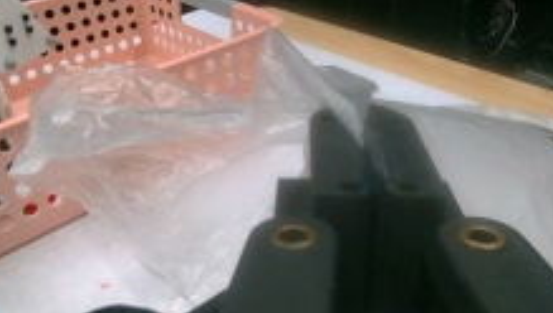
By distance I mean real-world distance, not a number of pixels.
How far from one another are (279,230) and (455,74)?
483 millimetres

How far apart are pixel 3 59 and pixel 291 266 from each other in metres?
0.28

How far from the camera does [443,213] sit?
0.08 meters

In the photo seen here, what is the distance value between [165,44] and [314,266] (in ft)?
1.62

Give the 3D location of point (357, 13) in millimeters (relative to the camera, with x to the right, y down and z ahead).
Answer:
(235, -412, 1559)

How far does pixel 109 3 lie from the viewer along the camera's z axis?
516mm

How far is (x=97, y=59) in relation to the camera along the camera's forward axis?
1.735 feet

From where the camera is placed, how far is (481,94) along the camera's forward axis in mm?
477

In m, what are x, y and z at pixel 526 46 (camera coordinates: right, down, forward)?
(0.883, -0.387, 1.866)

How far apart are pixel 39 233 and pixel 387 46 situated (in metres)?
0.39

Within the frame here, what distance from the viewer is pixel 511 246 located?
69 mm

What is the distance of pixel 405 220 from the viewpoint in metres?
0.08

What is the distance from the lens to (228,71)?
387 millimetres

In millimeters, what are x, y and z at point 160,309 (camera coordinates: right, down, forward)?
(-58, 78, 287)

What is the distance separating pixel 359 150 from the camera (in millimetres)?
95

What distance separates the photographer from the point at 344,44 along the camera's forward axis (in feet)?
1.94
